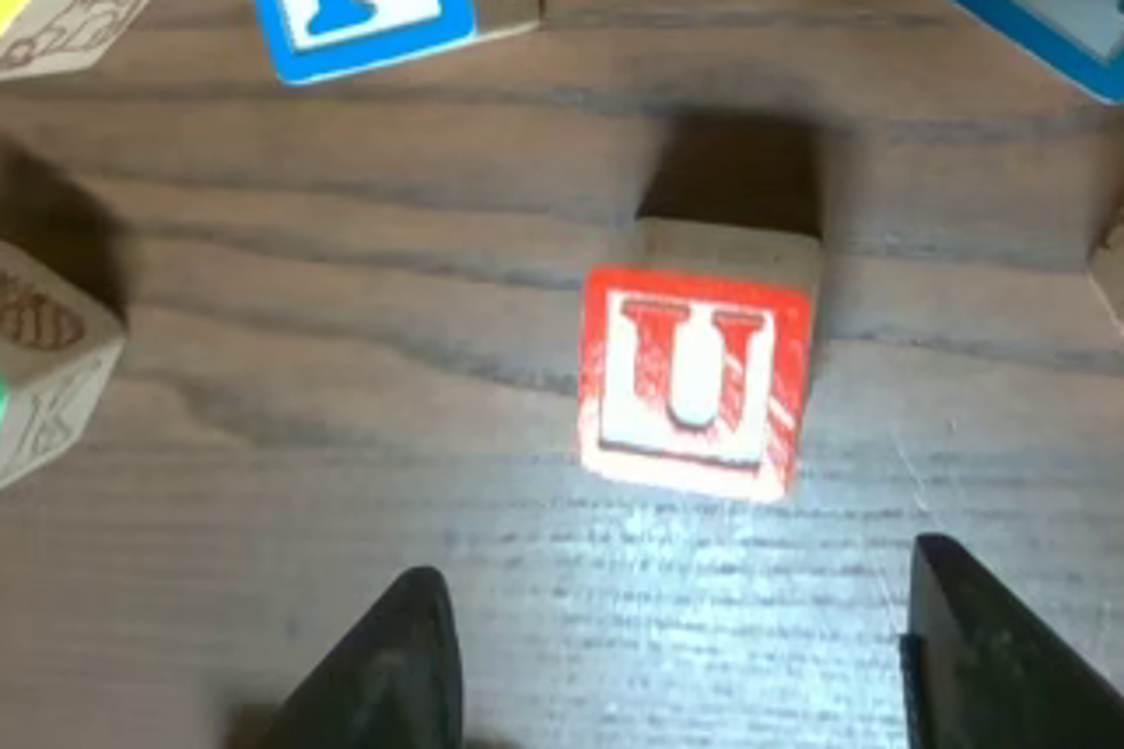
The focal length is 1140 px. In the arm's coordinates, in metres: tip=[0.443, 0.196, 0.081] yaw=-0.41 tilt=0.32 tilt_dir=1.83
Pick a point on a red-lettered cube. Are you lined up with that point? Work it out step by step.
Red-lettered cube: pixel (705, 306)
Where the gripper would land: (742, 420)
Gap right in the picture ≈ -0.005 m
Gap up in the picture ≈ 0.015 m
Picture right, in the arm's axes = (cos(yaw), sin(yaw)) = (cos(-0.41), sin(-0.41)) = (0.917, -0.399)
Picture up, in the arm's axes = (-sin(yaw), cos(yaw)) = (0.399, 0.917)
Move = gap right × picture right + gap up × picture up = -0.005 × (0.917, -0.399) + 0.015 × (0.399, 0.917) = (0.001, 0.016) m
Goal = tip + move = (0.443, 0.196) + (0.001, 0.016) = (0.444, 0.212) m
Length of the move = √(0.001² + 0.016²) = 0.016 m
Lined up (within 0.02 m)? 0.016 < 0.02, so yes
